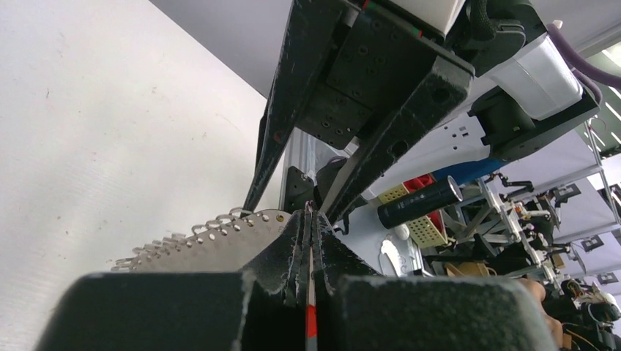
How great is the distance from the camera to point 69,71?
0.38 meters

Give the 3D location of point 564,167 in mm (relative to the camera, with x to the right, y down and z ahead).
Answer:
(2296, -106, 2886)

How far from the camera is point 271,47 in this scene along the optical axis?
668 millimetres

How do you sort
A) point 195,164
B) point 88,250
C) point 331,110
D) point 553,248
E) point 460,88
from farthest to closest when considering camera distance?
1. point 553,248
2. point 195,164
3. point 88,250
4. point 331,110
5. point 460,88

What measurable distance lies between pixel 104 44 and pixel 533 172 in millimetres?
3449

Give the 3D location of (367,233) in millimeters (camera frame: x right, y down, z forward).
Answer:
(131, 136, 789)

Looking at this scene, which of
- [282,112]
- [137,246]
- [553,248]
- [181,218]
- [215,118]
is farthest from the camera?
[553,248]

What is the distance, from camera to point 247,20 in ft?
2.04

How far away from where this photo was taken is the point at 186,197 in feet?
1.41

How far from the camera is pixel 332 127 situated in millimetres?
194

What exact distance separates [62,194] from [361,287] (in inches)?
15.16

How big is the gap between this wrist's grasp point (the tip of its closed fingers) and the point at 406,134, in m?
0.06

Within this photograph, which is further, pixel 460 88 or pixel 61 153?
pixel 61 153

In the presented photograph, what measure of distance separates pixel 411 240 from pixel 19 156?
0.94 metres

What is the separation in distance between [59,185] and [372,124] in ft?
1.06

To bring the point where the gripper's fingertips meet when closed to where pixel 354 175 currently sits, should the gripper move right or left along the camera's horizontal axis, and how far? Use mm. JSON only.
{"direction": "right", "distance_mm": 23}

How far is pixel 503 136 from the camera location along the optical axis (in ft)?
1.35

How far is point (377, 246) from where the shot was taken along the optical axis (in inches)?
31.43

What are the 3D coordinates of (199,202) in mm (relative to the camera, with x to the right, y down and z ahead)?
(-161, 34, 442)

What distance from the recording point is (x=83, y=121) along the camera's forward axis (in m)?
0.36

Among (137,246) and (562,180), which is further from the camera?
(562,180)

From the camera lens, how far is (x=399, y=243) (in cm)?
91.4

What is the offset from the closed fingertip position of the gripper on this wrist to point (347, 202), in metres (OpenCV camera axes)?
(0.019, -0.006, 0.025)

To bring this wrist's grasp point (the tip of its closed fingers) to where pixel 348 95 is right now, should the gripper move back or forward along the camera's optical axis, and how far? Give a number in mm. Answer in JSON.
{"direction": "forward", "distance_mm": 25}

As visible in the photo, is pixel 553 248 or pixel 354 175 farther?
pixel 553 248

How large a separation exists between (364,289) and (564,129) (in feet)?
1.53

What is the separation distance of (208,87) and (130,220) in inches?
11.66
